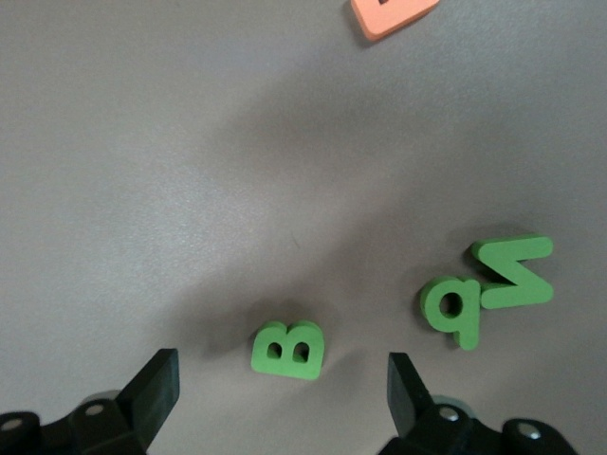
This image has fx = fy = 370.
Say whether the spot at (x=132, y=262) is located less than 0.39 m from the camera that shot this.
=> Yes
What's the camera's distance to the spot at (x=279, y=407)?
=> 0.17 m from the camera.
What's the depth to the spot at (x=328, y=300)?
=> About 0.17 m.
Quick sanity check: the spot at (x=509, y=250) more than 0.08 m out from the camera?
=> Yes
Give the depth of the spot at (x=445, y=336) relative to the camera.
=> I'd estimate 0.17 m.
Camera distance of the spot at (x=384, y=318)?
=> Estimated at 0.17 m.
Has the spot at (x=21, y=371) got more than 0.11 m of space between it and the camera?
=> Yes
